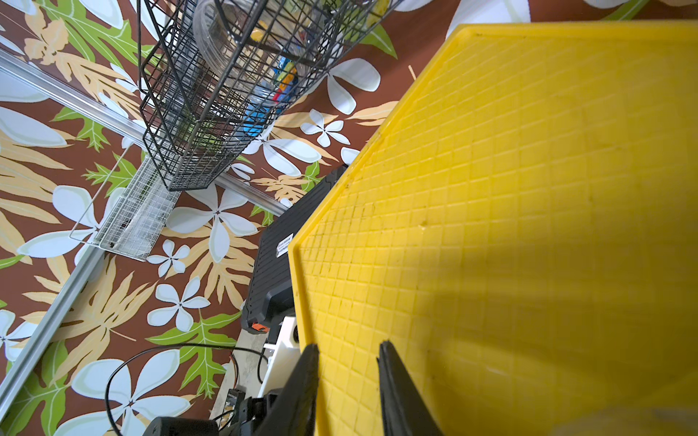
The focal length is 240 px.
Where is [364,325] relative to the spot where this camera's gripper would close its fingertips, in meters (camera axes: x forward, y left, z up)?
(0.032, -0.008, -0.002)

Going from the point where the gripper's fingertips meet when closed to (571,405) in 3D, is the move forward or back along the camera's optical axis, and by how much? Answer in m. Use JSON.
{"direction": "back", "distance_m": 0.031}

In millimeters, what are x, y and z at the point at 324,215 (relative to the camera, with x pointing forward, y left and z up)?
(199, 19, 1)

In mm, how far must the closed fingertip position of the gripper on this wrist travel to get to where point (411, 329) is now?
30

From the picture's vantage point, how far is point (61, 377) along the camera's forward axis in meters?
0.55

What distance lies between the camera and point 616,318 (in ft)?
0.21

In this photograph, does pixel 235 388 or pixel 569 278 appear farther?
pixel 235 388

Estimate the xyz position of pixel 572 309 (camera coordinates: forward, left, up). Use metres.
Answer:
(0.071, -0.065, -0.025)

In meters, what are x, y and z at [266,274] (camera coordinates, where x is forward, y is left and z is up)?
(0.592, 0.195, -0.129)

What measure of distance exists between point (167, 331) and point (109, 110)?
1.852ft

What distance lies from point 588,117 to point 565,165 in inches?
0.67

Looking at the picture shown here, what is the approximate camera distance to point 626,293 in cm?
6.4

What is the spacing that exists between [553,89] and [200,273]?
0.87 metres

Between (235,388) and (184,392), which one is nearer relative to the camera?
(235,388)

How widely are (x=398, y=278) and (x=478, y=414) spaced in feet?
0.19

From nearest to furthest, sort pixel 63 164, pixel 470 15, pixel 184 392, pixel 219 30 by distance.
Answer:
pixel 219 30, pixel 470 15, pixel 63 164, pixel 184 392

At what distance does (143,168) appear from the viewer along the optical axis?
65.7cm

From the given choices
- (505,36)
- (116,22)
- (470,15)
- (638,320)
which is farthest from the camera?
(116,22)

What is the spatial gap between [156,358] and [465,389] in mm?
856

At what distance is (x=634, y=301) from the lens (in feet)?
0.20

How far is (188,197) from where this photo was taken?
0.75m

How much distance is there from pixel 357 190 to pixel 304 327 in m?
0.09

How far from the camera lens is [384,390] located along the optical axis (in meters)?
0.08

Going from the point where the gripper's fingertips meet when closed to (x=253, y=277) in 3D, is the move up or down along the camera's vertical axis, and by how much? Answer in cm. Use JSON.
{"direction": "down", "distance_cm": 9.7}

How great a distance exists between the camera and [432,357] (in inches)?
3.74

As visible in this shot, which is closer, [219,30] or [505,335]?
[505,335]

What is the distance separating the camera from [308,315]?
16.4cm
